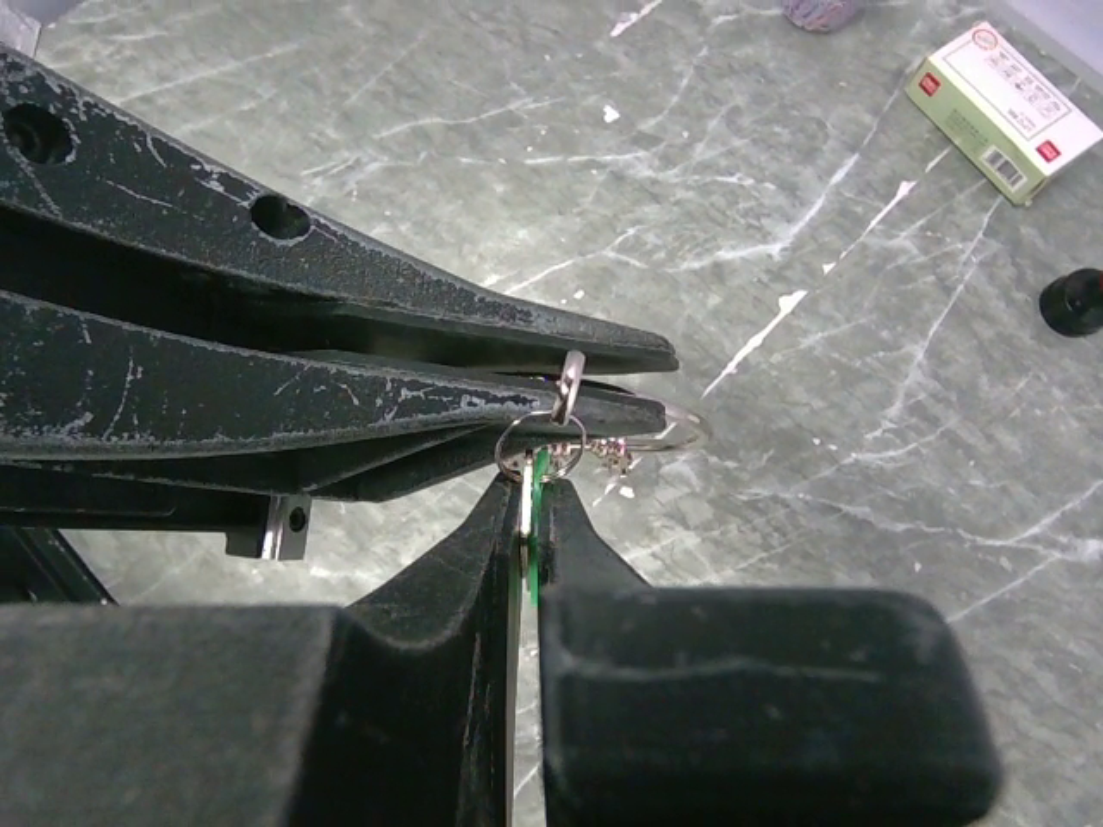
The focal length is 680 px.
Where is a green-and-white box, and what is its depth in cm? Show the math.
Pixel: (1000, 107)
Edge pixels: (937, 48), (1060, 171)
Apparent span = sqrt((1060 - 937)^2 + (171 - 48)^2) = 174 px
Real span: about 11.3 cm
Depth = focal length * real span / apparent span = 680 * 11.3 / 174 = 44.2 cm
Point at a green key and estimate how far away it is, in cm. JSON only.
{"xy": [536, 478], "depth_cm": 14.5}
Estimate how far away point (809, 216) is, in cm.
45.1
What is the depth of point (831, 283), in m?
0.440
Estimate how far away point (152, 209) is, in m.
0.101
